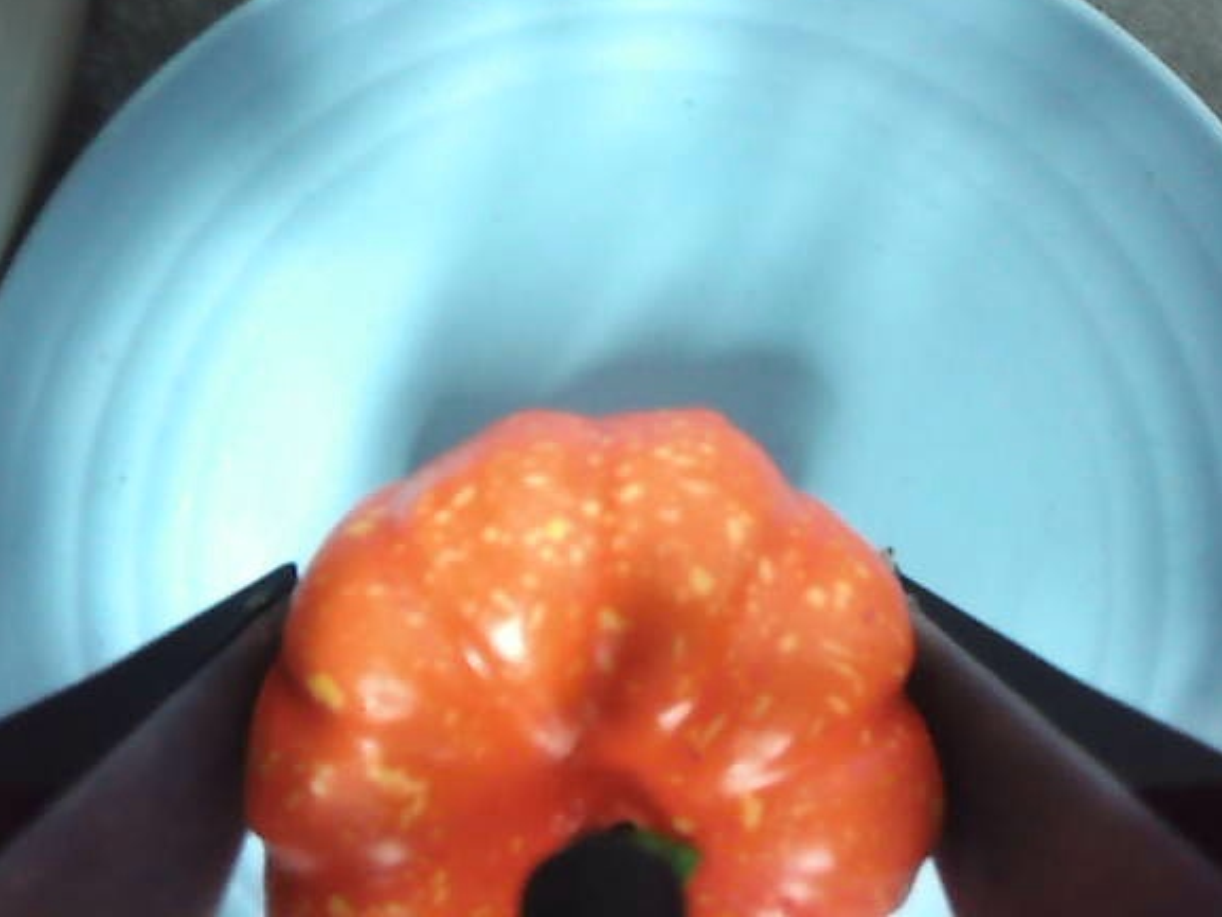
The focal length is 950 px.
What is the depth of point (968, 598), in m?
0.155
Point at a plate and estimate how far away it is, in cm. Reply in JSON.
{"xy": [591, 178], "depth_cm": 15.2}
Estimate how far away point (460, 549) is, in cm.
9.4
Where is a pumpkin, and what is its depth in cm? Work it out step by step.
Position in the image: (591, 623)
Opposite edges: (280, 663), (909, 663)
Size in the image = 909 − 280 = 629 px
Physical size ≈ 6.5 cm
Depth = focal length × physical size / size in the image = 950 × 6.5 / 629 = 9.8 cm
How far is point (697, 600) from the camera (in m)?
0.092
